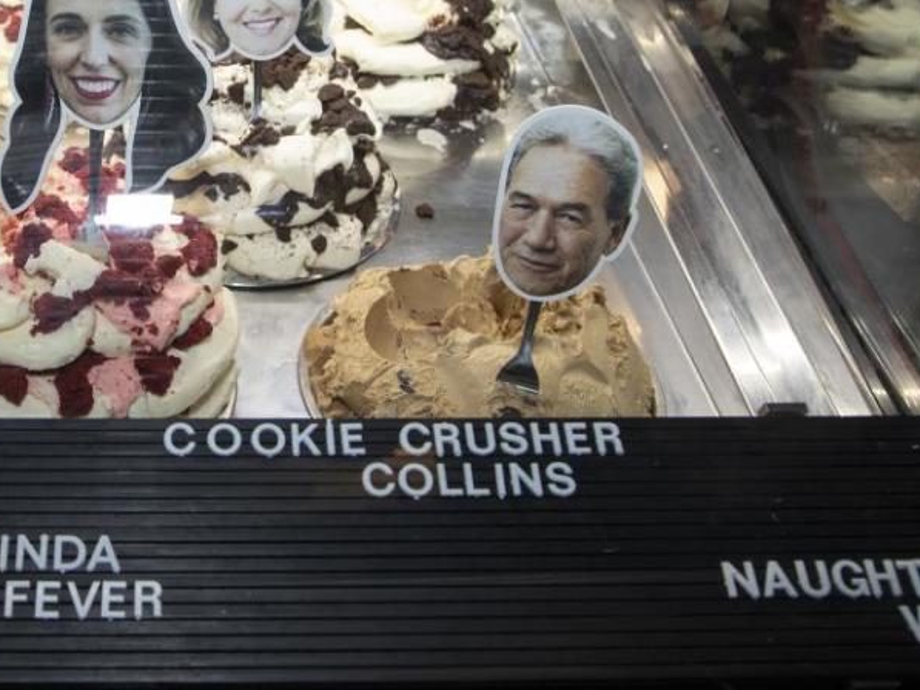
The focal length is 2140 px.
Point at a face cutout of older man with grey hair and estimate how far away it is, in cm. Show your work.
Pixel: (564, 200)
Endpoints: (533, 301), (592, 110)
Apparent size = sqrt((592 - 533)**2 + (301 - 110)**2) = 200 px
Physical size ~ 12.8 cm
Depth = focal length * physical size / apparent size = 2140 * 12.8 / 200 = 137.0 cm
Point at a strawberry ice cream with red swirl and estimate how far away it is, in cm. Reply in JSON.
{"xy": [42, 318], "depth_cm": 141.6}
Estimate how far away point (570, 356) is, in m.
1.474
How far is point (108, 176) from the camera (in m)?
1.436
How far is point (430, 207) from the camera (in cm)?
172.2
